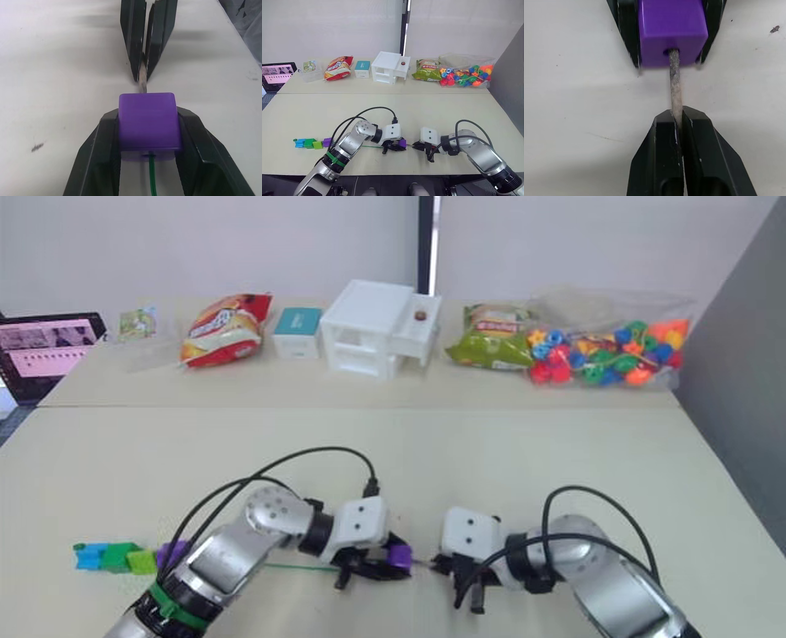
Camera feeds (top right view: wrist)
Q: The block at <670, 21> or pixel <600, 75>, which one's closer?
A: Closer: the block at <670, 21>
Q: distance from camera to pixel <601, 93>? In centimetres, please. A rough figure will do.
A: 11 cm from the camera.
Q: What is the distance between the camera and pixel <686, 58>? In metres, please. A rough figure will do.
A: About 0.10 m.
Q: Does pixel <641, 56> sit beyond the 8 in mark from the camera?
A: no
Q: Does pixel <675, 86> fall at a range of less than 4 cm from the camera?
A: no
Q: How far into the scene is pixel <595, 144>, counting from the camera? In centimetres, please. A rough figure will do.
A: It's roughly 10 cm from the lens.
